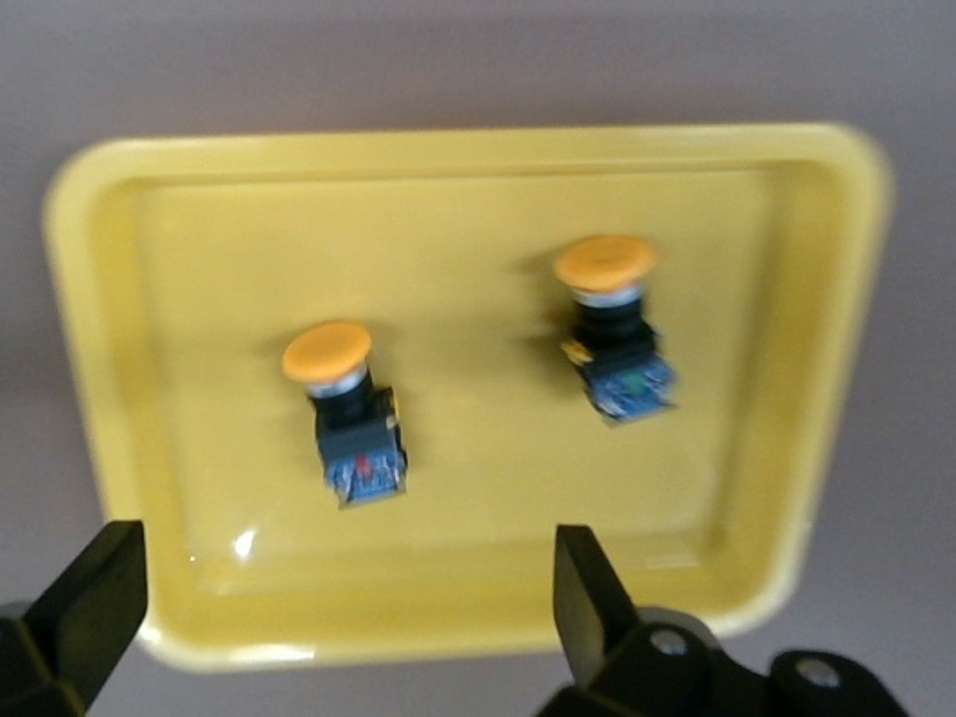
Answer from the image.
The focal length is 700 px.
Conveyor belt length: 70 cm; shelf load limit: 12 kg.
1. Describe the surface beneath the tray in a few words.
A plain grey surface
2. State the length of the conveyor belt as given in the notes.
70 cm
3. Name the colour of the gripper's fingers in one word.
Black
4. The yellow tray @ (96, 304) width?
about 13.4 inches
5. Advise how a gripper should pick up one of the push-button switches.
Grip the black body gently
